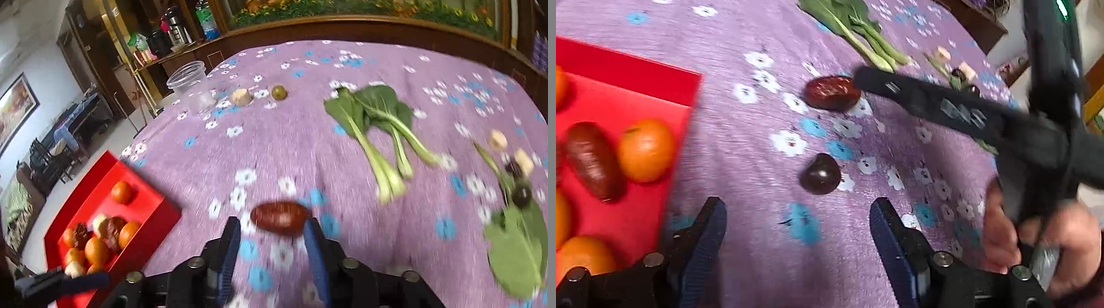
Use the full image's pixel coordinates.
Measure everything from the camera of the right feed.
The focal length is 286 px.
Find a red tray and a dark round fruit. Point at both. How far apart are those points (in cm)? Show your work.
Red tray: pixel (581, 56), depth: about 15.5 cm
Dark round fruit: pixel (819, 173), depth: about 18.4 cm
Offset in the image plane: about 18.6 cm
Depth offset = 18.4 - 15.5 = 2.9 cm
Straight-line distance = sqrt(offset in the image plane^2 + depth offset^2) = sqrt(18.6^2 + 2.9^2) = 18.8 cm
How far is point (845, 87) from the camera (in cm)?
23.9
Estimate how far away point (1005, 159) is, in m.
0.137
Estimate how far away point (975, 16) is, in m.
1.273
